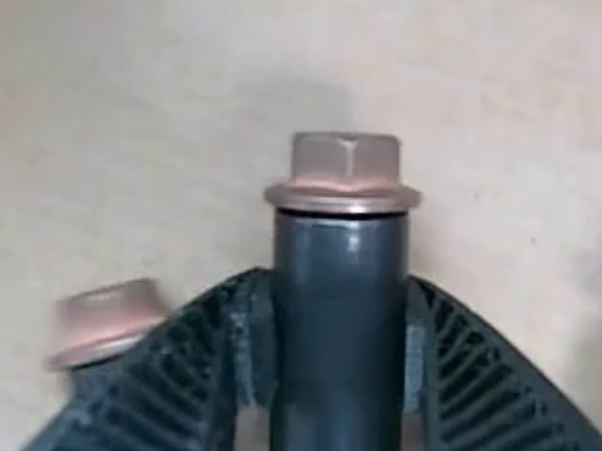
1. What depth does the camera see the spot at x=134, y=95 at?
6.2 in
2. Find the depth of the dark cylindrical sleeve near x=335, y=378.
4.8 in
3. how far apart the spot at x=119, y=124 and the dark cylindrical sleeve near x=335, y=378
2.5 in
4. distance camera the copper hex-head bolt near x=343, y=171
4.7 in
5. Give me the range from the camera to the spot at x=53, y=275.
6.2 in
